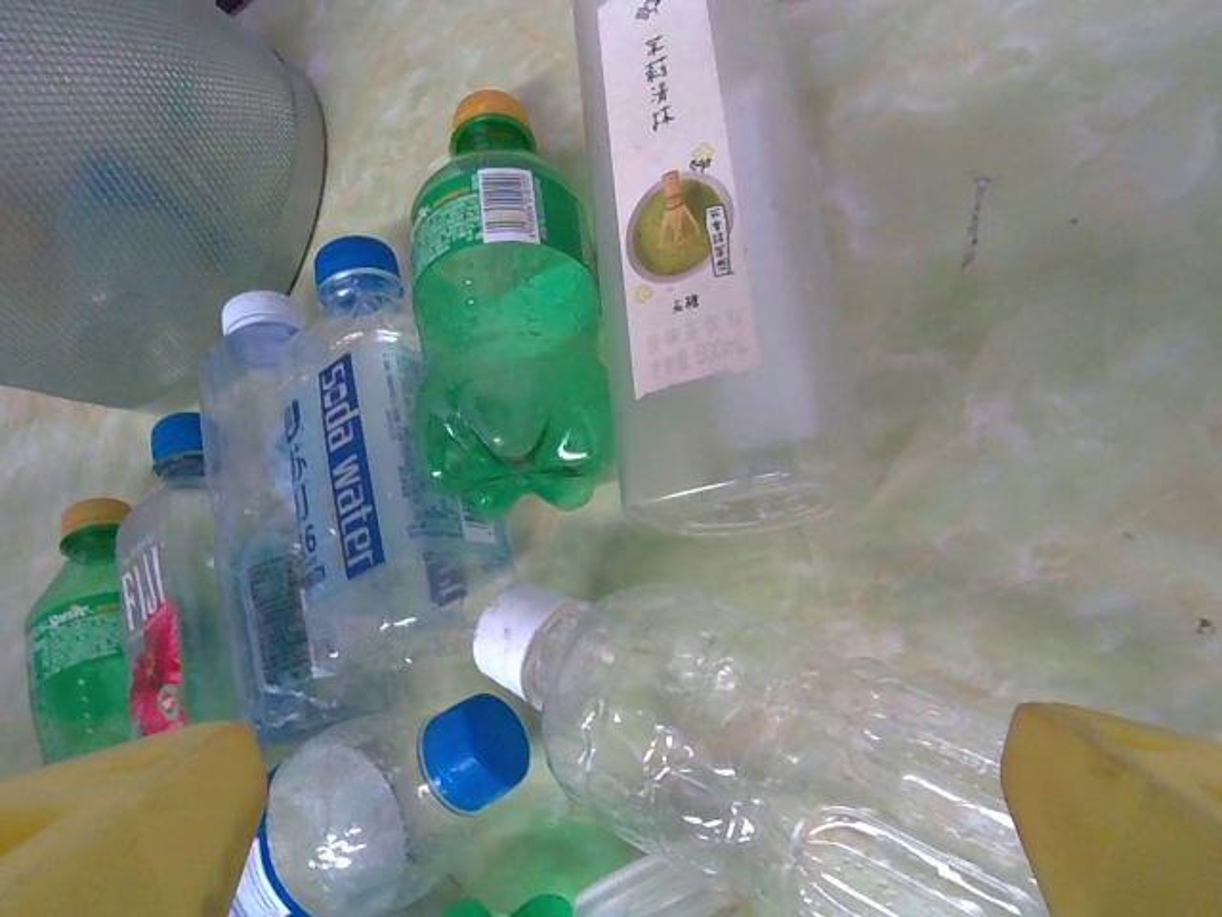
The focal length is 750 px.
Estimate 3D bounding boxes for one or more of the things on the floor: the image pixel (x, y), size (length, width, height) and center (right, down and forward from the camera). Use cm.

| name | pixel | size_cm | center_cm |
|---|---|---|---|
| clear bottle blue cap | [476, 751] | [2.8, 2.2, 4.1] | [-3.4, 8.9, 22.7] |

